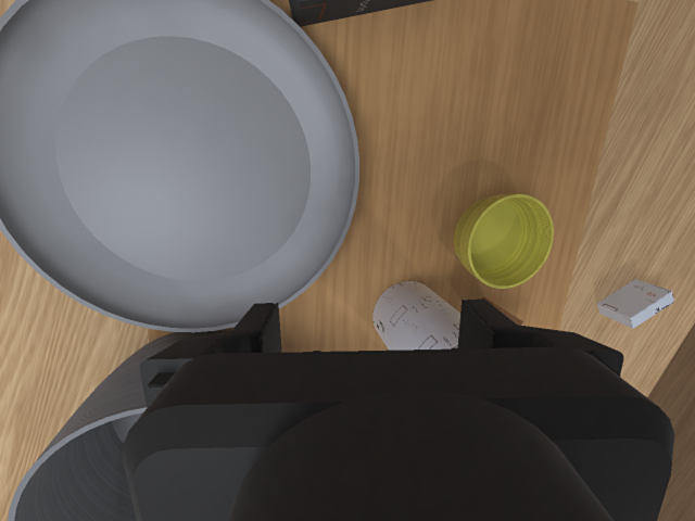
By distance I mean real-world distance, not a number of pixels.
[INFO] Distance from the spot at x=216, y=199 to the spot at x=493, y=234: 10.0 in
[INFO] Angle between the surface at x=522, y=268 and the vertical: 7°
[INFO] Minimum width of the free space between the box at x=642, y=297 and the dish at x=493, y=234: 5.2 in
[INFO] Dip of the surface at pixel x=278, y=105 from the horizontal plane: 0°
